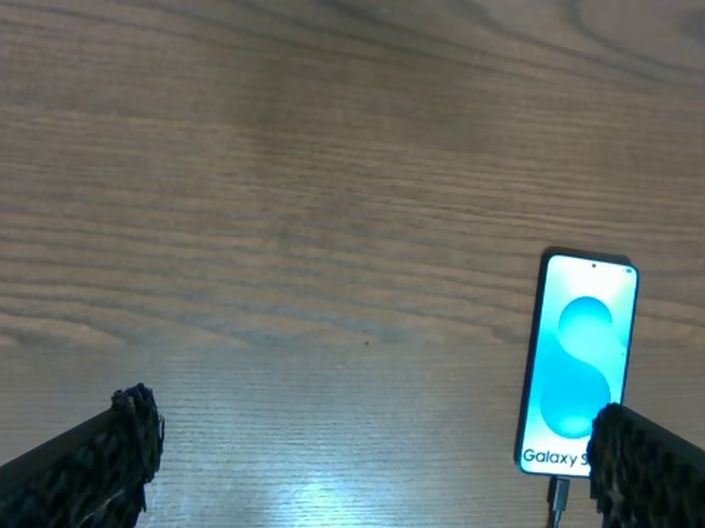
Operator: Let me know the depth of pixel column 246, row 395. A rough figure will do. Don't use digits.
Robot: Thirty-one centimetres
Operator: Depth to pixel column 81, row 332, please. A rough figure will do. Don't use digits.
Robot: Thirty centimetres
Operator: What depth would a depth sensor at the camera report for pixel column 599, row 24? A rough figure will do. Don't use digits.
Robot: Thirty-five centimetres
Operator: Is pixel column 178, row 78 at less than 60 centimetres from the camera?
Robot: Yes
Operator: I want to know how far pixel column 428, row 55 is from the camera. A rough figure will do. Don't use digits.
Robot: Thirty-three centimetres
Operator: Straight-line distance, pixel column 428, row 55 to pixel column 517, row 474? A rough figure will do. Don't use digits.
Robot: Thirty centimetres
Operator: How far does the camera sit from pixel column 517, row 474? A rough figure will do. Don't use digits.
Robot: Thirty-four centimetres
